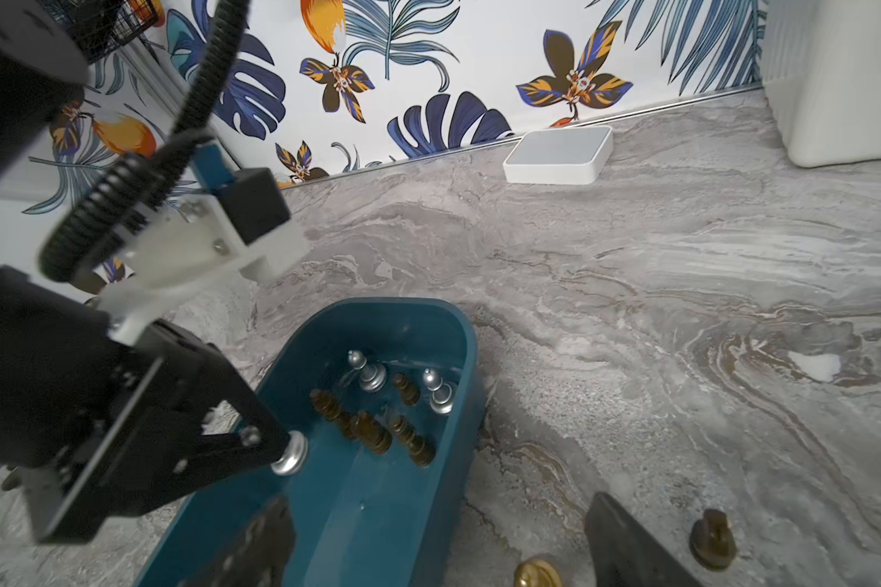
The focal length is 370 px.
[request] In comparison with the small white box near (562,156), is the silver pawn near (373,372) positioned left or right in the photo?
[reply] Left
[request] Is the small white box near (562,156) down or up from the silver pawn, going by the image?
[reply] Up
